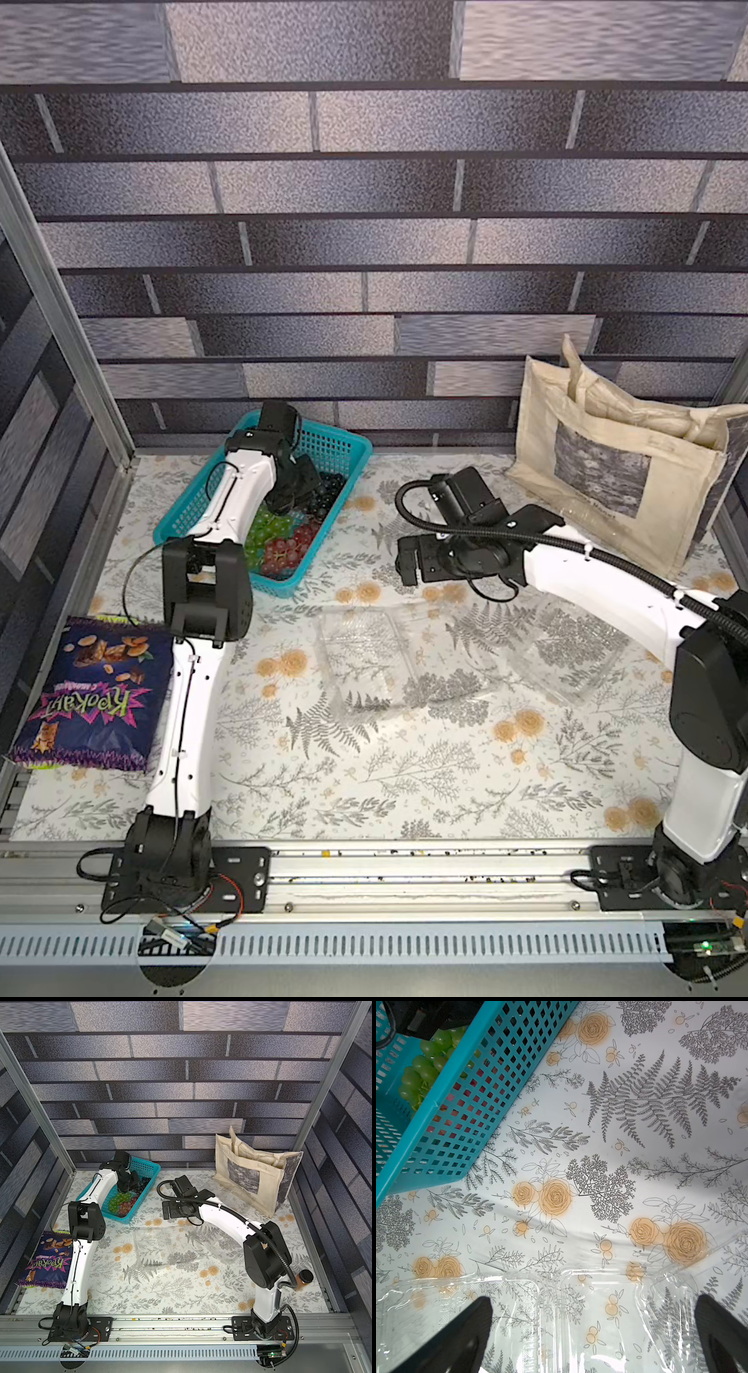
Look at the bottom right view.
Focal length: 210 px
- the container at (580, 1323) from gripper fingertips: 15.5 cm
